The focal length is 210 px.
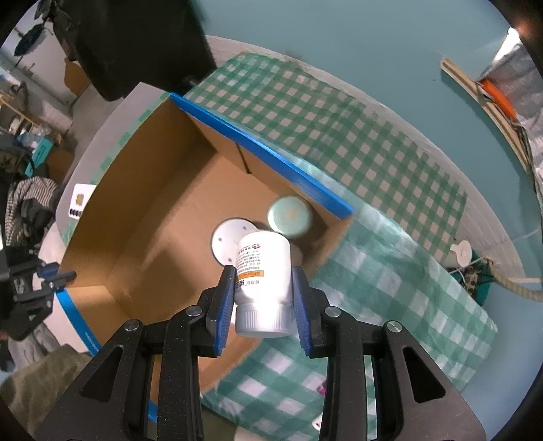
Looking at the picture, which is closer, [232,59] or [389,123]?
[389,123]

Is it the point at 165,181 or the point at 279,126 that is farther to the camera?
the point at 279,126

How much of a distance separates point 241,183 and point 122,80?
0.878m

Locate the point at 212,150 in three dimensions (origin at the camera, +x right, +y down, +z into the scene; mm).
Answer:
(-73, -100, 287)

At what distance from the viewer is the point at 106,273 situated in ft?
0.869

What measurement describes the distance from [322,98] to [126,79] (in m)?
0.841

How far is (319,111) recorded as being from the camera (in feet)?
2.120

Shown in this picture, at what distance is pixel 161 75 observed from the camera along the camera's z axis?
75.9 centimetres

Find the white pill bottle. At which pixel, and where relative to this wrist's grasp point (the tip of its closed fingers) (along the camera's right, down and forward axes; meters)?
(263, 271), offset (-0.001, -0.011, -0.030)

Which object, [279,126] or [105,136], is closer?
[105,136]

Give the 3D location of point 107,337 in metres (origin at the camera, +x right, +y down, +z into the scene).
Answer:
(-0.207, 0.158, 0.187)

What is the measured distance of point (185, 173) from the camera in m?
0.286

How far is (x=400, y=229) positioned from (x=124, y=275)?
419mm

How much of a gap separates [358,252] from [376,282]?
49 millimetres

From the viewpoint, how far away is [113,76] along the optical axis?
0.555m

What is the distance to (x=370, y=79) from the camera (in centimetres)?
51.8

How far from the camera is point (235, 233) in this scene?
233 mm

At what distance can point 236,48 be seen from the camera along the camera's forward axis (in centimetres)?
75.1
